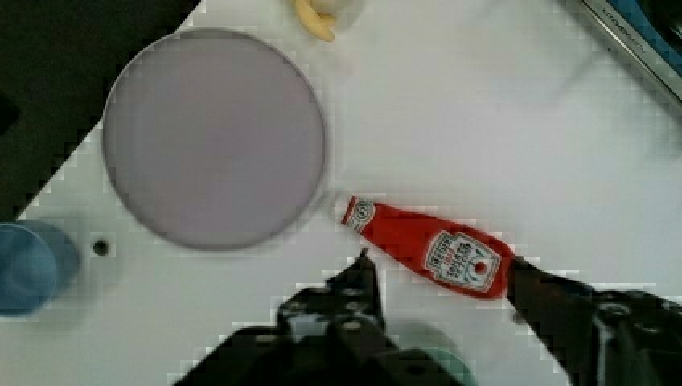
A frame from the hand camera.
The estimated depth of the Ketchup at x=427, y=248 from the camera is 52.9 centimeters.
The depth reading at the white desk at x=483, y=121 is 56.8 centimeters.
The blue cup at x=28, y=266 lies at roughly 54.0 centimeters from the camera.
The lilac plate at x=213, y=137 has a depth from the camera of 55.1 centimeters.
